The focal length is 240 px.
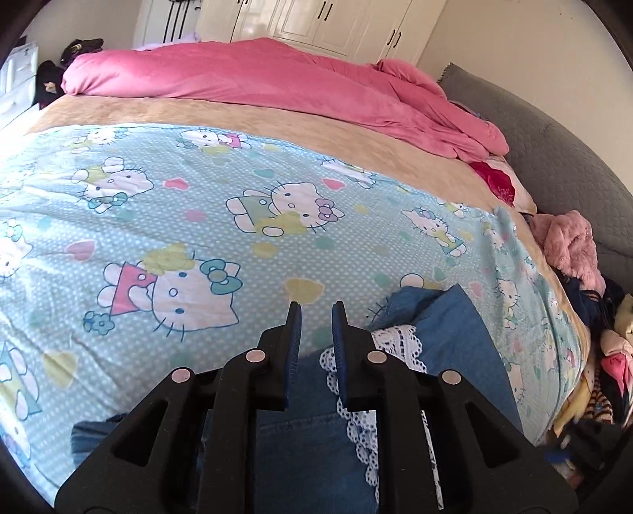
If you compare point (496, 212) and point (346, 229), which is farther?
point (496, 212)

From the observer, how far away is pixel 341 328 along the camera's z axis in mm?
97

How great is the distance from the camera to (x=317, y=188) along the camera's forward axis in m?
0.320

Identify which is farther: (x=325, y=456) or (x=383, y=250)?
(x=383, y=250)

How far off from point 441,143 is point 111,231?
1.057 metres

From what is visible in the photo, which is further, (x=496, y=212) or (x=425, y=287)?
(x=496, y=212)

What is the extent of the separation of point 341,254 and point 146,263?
18.9 cm

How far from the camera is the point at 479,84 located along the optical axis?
1.212m

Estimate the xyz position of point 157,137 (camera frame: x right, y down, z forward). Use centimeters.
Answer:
(-25.4, -18.4, 29.6)

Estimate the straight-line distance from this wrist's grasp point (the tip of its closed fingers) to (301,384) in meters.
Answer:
0.053

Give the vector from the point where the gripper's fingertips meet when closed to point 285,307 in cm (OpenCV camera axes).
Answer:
(-2.5, 1.1, 6.3)

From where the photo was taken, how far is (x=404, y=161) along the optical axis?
555 mm

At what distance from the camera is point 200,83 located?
1.424 feet

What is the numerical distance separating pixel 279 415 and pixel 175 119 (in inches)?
18.88

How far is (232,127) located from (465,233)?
18.70 inches

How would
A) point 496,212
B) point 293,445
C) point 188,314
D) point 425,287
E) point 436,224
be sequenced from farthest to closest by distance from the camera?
point 496,212 → point 436,224 → point 425,287 → point 188,314 → point 293,445

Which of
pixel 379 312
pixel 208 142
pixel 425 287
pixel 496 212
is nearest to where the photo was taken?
pixel 379 312

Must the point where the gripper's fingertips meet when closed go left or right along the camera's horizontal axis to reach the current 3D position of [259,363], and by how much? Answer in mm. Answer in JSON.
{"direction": "left", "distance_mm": 18}

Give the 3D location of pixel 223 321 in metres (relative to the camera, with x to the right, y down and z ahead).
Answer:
(-0.070, 0.052, 0.168)

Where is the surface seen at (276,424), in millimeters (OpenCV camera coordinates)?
(-23, 101, 116)

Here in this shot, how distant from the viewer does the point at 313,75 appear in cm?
55.6

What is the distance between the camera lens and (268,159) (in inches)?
13.13

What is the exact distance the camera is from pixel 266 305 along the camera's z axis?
189mm

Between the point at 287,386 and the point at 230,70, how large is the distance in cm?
66.3

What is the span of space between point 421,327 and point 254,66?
677 mm

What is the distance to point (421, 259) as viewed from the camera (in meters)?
0.296

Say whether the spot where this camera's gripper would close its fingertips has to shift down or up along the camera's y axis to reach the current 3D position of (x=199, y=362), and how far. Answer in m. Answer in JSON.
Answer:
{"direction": "down", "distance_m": 0.041}
